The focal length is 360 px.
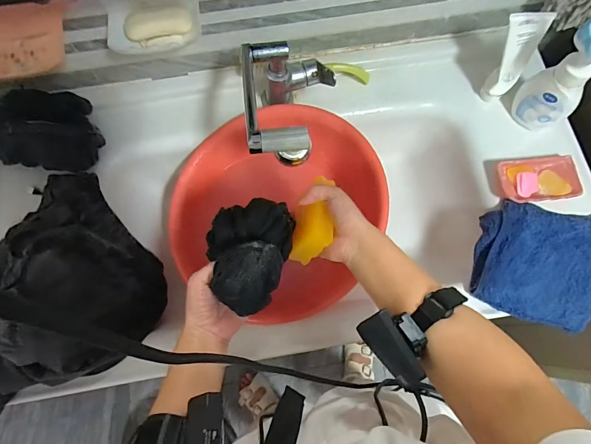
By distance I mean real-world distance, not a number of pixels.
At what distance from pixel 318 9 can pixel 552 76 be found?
14.83 inches

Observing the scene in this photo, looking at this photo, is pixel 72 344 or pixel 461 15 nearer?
pixel 72 344

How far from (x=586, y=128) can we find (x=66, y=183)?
37.40 inches

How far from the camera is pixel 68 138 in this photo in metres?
0.598

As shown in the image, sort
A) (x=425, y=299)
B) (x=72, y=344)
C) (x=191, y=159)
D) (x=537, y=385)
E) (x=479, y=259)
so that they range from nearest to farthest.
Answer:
1. (x=537, y=385)
2. (x=425, y=299)
3. (x=72, y=344)
4. (x=479, y=259)
5. (x=191, y=159)

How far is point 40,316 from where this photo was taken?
1.618 ft

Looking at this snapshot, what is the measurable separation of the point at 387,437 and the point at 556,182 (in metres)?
0.523

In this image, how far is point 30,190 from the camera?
628mm

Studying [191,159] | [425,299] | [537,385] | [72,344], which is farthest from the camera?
[191,159]

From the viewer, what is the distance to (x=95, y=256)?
1.900 feet

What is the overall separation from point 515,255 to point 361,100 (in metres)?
0.373

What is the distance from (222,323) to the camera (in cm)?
43.1

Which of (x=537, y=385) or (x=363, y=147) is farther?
(x=363, y=147)

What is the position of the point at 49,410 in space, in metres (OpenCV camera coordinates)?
(-0.617, 0.473, 0.912)

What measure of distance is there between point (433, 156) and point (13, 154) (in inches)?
28.20

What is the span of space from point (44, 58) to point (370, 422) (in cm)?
65.2

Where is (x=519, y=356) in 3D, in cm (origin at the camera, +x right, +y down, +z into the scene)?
(19.8, 11.9, 32.1)

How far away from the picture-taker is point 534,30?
549 millimetres

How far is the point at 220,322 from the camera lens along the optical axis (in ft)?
1.411

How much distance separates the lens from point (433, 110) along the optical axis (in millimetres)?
696

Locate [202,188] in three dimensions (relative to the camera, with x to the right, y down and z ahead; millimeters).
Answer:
(-167, -59, 654)

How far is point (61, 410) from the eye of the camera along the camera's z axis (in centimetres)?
95.9

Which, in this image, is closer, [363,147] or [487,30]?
[363,147]
